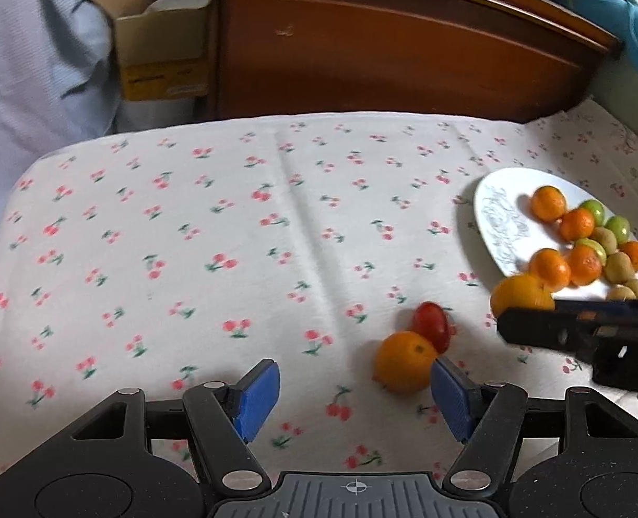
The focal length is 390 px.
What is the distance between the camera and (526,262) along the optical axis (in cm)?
25.7

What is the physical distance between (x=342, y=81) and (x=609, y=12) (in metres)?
0.378

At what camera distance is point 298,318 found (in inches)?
8.33

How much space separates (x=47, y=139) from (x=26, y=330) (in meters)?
0.349

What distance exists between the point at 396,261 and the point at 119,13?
1.610ft

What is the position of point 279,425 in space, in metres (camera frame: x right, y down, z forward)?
(-0.020, 0.078, 0.172)

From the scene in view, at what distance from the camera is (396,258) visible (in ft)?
0.821

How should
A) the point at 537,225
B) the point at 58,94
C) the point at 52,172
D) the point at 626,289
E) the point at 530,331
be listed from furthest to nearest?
1. the point at 58,94
2. the point at 537,225
3. the point at 52,172
4. the point at 626,289
5. the point at 530,331

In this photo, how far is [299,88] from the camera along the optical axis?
15.00 inches

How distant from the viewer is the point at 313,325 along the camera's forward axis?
209 millimetres

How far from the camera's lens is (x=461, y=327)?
0.222m

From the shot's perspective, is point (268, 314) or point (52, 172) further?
point (52, 172)

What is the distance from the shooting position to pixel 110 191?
254mm

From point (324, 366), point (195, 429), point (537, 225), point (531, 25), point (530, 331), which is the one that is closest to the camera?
point (195, 429)

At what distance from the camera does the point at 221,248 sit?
236 millimetres

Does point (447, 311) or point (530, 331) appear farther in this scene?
point (447, 311)

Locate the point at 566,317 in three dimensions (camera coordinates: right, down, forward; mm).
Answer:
(99, 23, 134)

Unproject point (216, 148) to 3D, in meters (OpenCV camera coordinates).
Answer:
(-0.083, -0.088, 0.297)

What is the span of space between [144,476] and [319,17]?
37.7 cm

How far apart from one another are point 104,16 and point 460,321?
0.540 metres

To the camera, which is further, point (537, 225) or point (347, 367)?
point (537, 225)

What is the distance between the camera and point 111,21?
1.292 feet

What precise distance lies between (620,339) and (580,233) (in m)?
0.219
